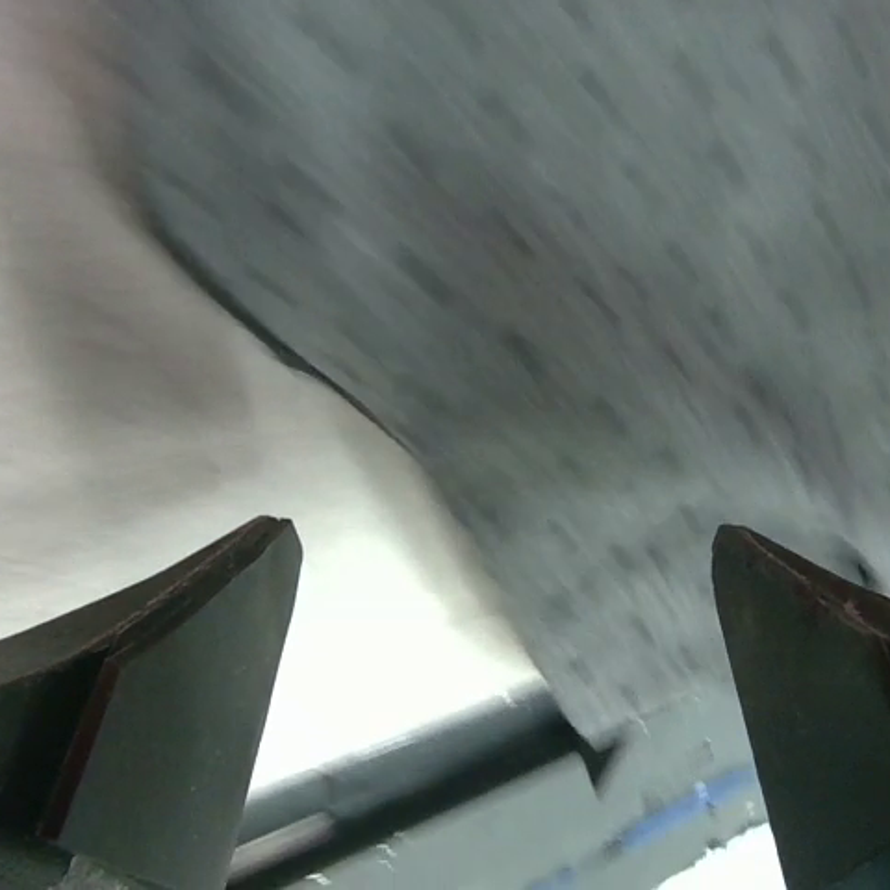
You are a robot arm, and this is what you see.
Where does the cloth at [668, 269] sit, left or right, with respect to the gripper? Use a full sentence. To grasp the cloth, the jaws have to slide right.
How far in the gripper's pointing direction does the cloth lie beyond the fingertips? Use a full sentence. The fingertips would draw level with the cloth after a forward move of 89mm.
